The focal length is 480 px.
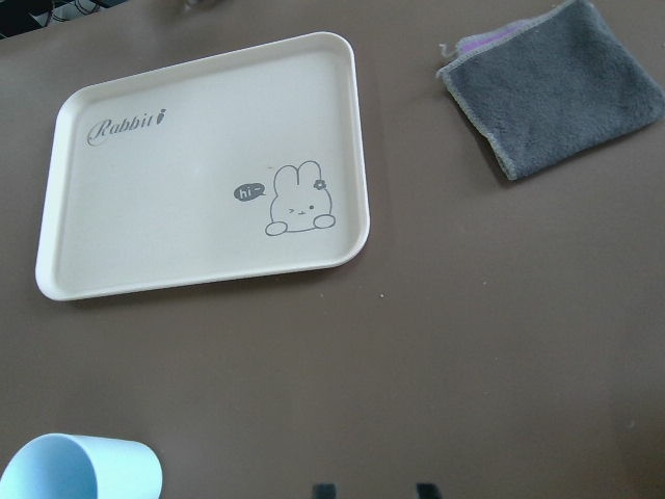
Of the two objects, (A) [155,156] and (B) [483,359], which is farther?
(A) [155,156]

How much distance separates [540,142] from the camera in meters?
0.350

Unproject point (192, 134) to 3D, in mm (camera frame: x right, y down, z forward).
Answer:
(-132, -106, 451)

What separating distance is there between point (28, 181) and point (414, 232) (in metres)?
0.394

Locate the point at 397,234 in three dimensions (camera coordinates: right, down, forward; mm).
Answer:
(49, -11, 373)

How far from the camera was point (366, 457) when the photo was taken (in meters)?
0.331

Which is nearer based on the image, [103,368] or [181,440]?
[181,440]

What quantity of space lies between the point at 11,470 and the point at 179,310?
6.01 inches

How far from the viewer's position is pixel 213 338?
38.6cm

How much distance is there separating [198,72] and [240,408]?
1.037 feet

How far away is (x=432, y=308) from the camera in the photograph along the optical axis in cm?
35.0

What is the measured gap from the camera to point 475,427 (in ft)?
1.049

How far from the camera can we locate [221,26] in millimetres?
482

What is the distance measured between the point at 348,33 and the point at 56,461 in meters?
0.413

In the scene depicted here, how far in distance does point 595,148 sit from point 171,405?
37.8cm

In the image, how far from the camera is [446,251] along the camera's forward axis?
359mm

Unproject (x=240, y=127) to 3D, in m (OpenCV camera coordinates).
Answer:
(-0.085, -0.110, 0.440)

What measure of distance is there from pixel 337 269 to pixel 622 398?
0.689 feet

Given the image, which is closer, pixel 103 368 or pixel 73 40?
pixel 103 368

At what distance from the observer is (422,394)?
33.4cm

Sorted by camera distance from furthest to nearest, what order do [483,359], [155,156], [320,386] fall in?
1. [155,156]
2. [320,386]
3. [483,359]

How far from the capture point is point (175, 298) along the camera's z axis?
405 mm

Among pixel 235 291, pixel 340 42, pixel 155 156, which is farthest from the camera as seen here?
pixel 155 156
